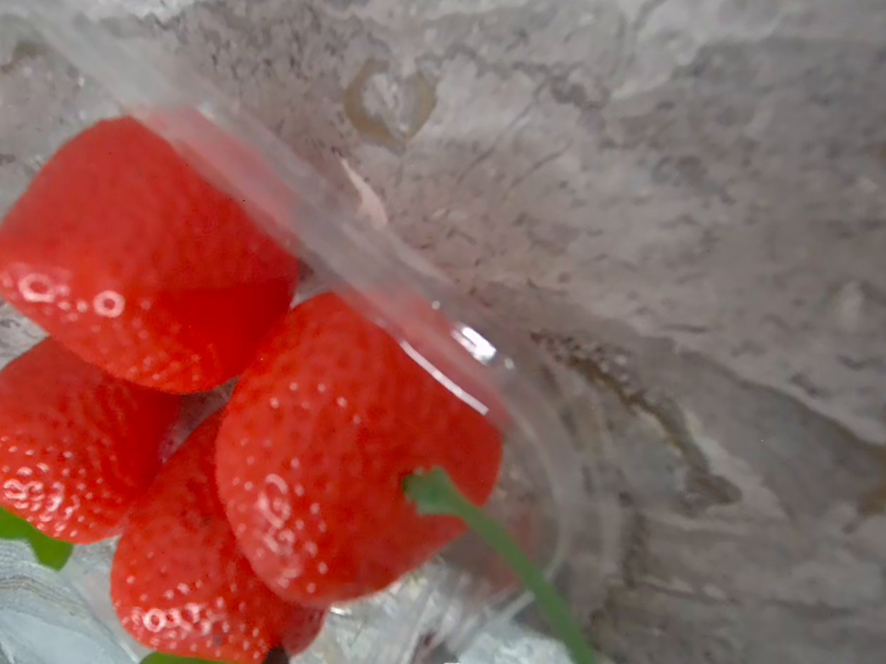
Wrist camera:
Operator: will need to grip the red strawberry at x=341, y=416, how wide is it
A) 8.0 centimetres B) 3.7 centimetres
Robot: B) 3.7 centimetres
